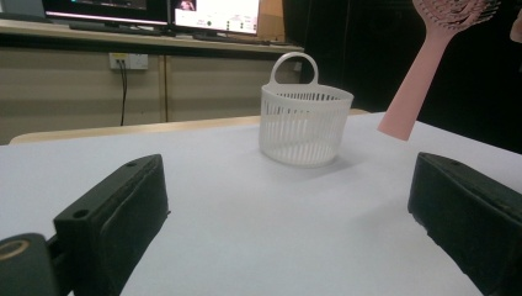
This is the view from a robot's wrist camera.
Q1. So how far away from us is the handle at x=291, y=54 in this picture?
A1. 37.7 centimetres

Q2. 5.5 centimetres of clearance, enough for the basket? Answer yes or no.
A2. no

Q3. At what distance from the camera does the basket appear?
A3. 32.7 centimetres

